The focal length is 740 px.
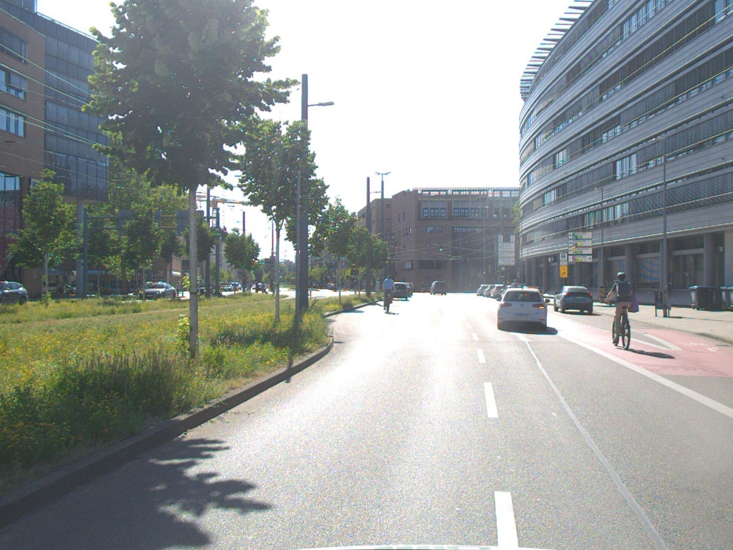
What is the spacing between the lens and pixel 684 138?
45.3m

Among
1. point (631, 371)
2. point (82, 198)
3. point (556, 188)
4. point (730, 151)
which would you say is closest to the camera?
point (631, 371)

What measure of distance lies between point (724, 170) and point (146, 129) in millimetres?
37887

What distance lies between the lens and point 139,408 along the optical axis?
709 cm

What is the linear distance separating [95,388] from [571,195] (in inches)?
2539

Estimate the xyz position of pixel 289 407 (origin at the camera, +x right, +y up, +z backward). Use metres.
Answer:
(-0.88, -1.46, -8.58)

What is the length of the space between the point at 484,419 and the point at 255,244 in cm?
7314

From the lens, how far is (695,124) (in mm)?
43894

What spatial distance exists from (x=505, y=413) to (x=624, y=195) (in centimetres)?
5004

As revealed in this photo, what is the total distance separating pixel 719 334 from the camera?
2286 cm

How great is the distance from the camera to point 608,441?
7.21m

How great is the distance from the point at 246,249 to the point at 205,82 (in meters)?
58.8

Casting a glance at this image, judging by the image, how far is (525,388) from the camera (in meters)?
10.6

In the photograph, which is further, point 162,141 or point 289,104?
point 289,104

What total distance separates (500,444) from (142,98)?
6.87 m

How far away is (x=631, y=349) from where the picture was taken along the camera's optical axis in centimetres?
1783

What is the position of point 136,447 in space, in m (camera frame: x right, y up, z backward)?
(-1.87, -1.34, -6.11)

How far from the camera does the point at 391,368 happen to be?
12.7 metres

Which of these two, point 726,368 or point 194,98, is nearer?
point 194,98

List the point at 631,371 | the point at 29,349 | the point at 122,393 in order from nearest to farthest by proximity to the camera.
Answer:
the point at 122,393
the point at 631,371
the point at 29,349

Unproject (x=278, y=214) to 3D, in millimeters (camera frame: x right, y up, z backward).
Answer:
(-2673, 1752, -22666)

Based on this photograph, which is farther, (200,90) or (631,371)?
(631,371)

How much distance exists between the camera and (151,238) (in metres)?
46.9
